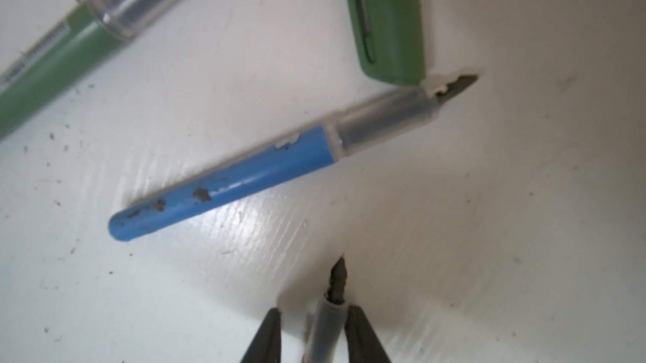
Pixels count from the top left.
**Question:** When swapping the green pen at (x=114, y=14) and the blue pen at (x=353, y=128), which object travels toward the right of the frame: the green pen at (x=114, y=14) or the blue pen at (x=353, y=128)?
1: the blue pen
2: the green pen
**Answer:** 2

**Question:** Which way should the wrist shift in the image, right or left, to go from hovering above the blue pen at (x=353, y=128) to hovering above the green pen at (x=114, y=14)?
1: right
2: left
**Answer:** 2

